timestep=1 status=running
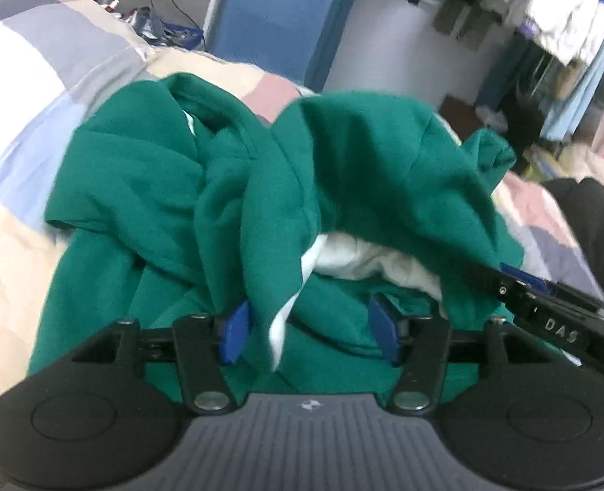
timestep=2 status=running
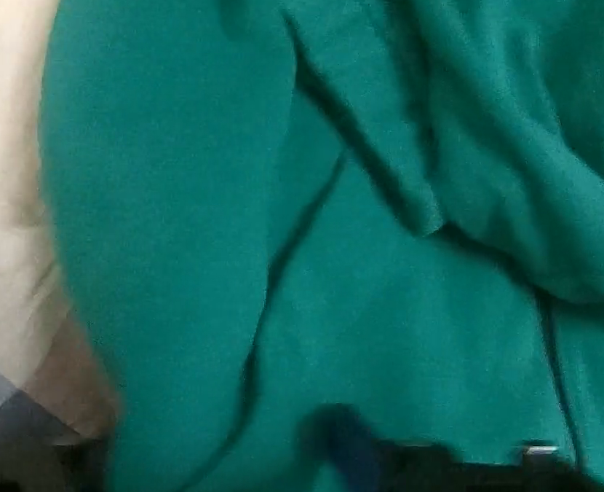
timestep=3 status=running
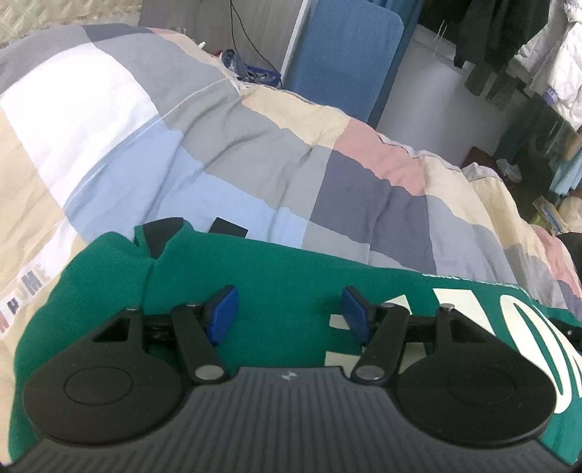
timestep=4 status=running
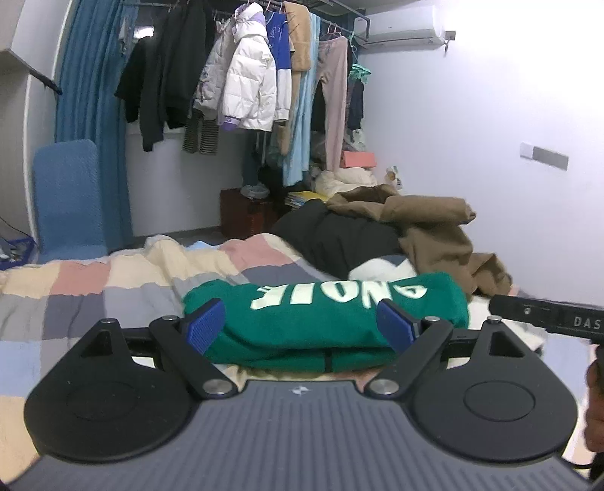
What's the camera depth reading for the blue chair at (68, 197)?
108.3 centimeters
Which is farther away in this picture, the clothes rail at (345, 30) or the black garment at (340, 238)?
the clothes rail
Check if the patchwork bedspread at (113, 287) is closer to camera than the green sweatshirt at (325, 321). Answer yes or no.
no
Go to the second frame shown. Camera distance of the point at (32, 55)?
19.6 centimeters
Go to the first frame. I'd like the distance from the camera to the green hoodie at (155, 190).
26.9 centimeters
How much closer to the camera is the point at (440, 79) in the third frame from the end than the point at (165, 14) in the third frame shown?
46.7 centimeters
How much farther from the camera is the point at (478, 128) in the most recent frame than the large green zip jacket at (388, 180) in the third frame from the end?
152.3 centimeters
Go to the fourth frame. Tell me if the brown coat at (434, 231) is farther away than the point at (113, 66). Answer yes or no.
no
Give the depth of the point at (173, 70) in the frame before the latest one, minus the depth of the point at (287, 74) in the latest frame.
-122.0 centimeters
